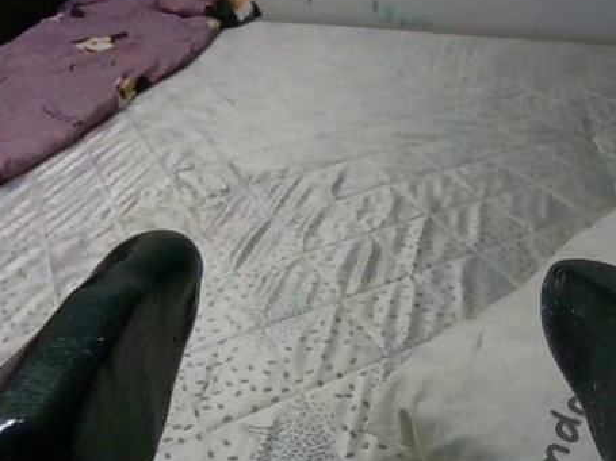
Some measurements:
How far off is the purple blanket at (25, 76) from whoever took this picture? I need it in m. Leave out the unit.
1.234
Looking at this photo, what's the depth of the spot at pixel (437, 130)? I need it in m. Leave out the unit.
0.992
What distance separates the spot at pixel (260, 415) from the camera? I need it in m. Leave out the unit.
0.521
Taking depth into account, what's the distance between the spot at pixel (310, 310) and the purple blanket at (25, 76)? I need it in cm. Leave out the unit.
95.9
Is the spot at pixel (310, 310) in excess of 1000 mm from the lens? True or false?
false
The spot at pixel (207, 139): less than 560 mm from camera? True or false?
false
